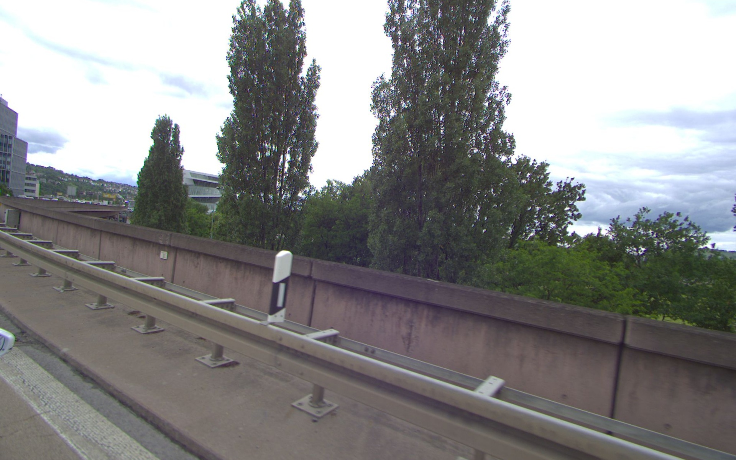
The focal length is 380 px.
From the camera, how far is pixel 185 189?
54.8 m

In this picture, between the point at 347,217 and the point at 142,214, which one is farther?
the point at 142,214

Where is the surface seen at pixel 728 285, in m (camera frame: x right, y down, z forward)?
(17.19, 2.07, 18.11)

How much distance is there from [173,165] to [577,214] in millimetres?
50355

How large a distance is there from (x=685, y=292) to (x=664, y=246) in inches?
195

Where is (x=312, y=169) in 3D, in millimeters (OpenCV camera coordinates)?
(-3465, -4162, 23085)

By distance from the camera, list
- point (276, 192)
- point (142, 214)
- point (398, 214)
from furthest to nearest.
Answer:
point (142, 214), point (276, 192), point (398, 214)

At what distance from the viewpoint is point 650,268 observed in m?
23.8

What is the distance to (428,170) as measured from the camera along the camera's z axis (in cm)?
1428

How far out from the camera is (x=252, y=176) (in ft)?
67.2

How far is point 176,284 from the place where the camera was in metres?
6.08

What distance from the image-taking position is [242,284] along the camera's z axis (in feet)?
16.9

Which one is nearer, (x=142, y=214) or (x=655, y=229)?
(x=655, y=229)

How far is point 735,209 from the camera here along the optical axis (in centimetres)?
990

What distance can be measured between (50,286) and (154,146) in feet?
178

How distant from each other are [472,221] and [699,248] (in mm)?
15518

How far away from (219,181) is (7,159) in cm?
879

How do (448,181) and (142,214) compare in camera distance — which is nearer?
(448,181)

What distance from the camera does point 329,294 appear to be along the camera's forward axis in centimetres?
434

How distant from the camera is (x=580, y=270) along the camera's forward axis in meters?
17.5

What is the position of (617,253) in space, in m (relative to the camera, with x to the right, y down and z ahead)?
(14.35, 0.72, 21.91)

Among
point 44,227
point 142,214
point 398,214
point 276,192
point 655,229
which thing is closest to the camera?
point 44,227

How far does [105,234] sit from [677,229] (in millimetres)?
27824
